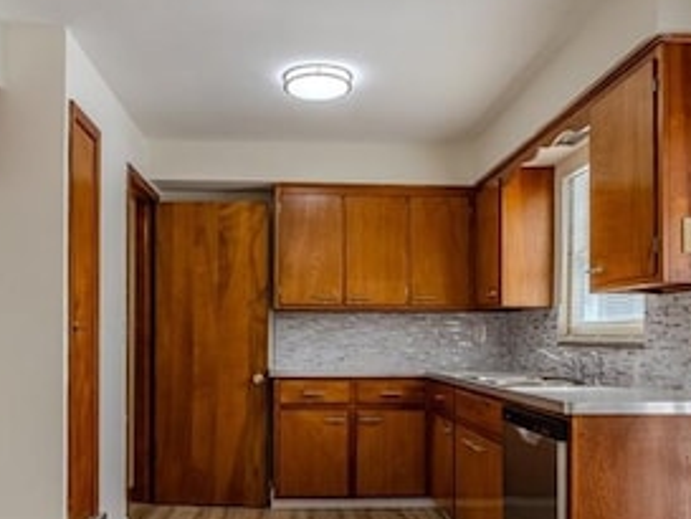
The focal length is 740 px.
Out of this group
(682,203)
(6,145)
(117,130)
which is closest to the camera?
(682,203)

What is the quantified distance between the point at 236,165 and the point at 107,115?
4.07 feet

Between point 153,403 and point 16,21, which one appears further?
point 153,403

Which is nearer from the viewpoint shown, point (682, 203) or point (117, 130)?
point (682, 203)

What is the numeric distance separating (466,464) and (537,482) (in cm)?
118

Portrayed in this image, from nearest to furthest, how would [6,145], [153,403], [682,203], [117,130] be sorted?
1. [682,203]
2. [6,145]
3. [117,130]
4. [153,403]

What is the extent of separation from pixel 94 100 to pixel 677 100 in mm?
2567

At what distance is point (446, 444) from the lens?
4387mm

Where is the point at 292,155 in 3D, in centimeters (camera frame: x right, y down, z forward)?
(-37, -68, 508)

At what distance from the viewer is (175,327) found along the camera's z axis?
499cm

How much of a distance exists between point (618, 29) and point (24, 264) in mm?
2473

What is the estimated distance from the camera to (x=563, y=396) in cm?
264

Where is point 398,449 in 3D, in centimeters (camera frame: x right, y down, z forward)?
(36, 130, 486)

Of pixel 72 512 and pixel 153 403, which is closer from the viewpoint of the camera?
pixel 72 512

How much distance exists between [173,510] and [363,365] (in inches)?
66.0

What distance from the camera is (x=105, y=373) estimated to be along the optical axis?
3.71 meters

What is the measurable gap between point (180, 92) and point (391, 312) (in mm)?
2193

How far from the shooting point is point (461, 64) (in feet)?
12.0

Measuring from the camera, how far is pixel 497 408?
10.6ft

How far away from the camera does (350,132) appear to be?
4.89m

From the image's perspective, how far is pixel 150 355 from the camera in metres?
4.99

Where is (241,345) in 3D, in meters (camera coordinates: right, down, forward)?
(-0.72, 0.61, 5.00)

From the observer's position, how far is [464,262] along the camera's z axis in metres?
5.19
